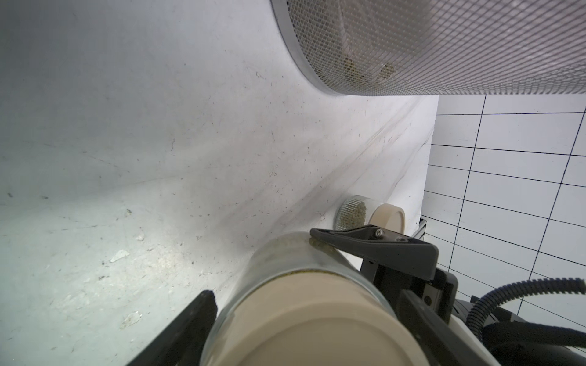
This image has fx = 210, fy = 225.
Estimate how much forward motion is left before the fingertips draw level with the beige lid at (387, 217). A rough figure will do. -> For the fingertips to be even with the beige lid at (387, 217), the arm must advance 0.15 m.
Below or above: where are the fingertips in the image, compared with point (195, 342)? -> The fingertips appear above point (195, 342) in the image.
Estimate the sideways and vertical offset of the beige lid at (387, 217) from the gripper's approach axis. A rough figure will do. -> In gripper coordinates, pointing the fingers straight at the beige lid at (387, 217) calls for a shift of 0.11 m to the right and 0.07 m down.
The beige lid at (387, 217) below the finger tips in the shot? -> No.
